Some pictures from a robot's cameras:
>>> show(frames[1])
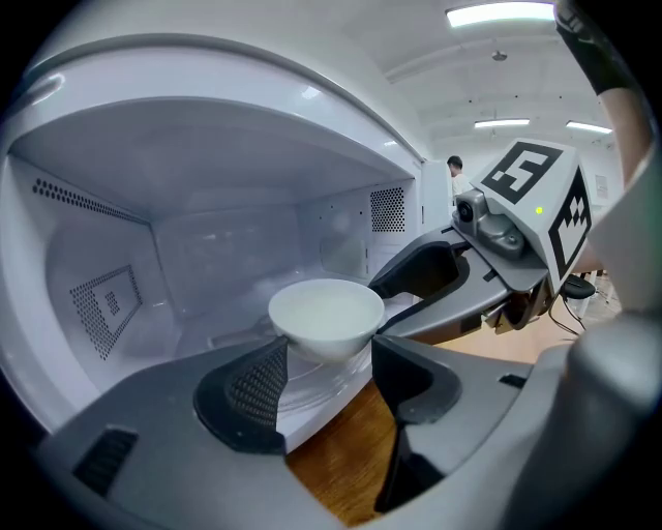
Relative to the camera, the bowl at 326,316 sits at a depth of 107 millimetres.
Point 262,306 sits 242 millimetres from the camera.
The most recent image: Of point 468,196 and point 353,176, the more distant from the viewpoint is point 353,176.
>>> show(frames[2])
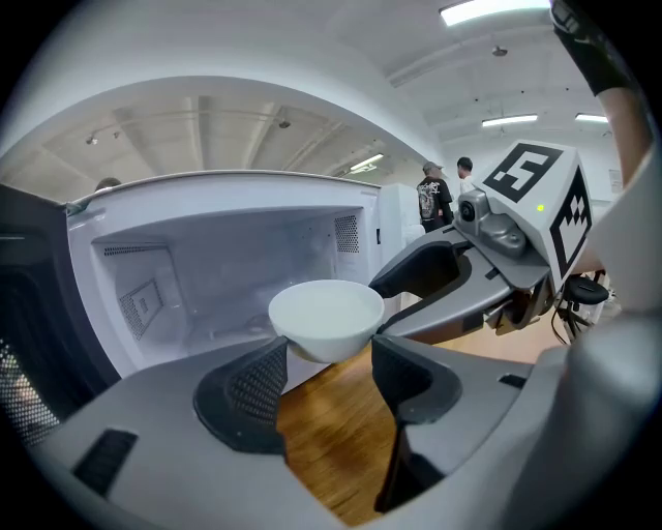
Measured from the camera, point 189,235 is 259 millimetres away.
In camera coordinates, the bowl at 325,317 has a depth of 107 millimetres.
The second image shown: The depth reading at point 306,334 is 88 millimetres.
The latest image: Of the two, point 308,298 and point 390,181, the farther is point 390,181.
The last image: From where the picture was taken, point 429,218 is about 1613 millimetres away.
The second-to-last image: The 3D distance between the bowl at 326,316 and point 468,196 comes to 148 millimetres.
